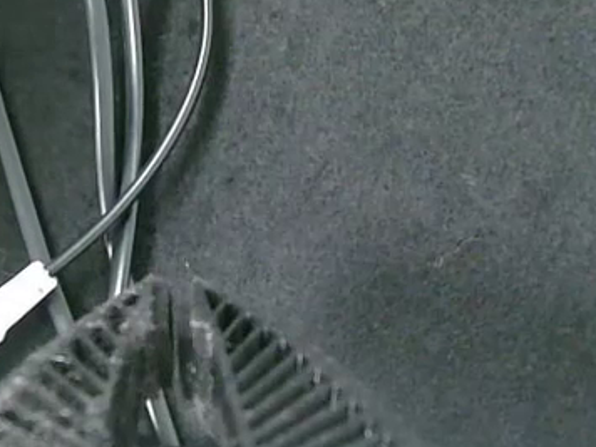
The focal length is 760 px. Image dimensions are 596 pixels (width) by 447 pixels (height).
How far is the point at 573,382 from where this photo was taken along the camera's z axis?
177 mm

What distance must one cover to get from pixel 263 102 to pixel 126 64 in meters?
0.033

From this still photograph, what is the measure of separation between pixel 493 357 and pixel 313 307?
41mm

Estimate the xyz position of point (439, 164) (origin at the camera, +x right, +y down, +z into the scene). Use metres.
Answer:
(0.033, -0.014, 0.180)

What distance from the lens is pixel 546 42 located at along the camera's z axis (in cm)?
18.4

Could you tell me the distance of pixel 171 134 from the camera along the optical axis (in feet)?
0.554

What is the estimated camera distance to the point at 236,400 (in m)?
0.103

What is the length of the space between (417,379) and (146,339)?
80 millimetres

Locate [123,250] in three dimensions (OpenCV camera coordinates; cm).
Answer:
(-4.0, 0.6, 17.0)

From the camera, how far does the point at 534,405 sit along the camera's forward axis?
176mm

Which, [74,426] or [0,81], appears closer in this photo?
[74,426]

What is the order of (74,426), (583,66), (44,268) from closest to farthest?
1. (74,426)
2. (44,268)
3. (583,66)

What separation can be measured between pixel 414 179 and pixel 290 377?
8.5cm

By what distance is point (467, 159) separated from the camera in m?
0.181

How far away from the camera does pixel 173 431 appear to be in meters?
0.171

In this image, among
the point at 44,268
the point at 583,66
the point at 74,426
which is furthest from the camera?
the point at 583,66

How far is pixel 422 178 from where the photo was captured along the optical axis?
0.180m

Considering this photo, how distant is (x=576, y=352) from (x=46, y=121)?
0.133 m

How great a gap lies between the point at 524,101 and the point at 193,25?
80mm

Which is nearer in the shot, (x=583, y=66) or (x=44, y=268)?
(x=44, y=268)

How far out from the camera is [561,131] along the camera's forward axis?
0.182 meters

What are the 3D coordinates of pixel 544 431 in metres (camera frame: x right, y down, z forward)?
(0.054, 0.046, 0.175)

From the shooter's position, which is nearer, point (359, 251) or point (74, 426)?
point (74, 426)
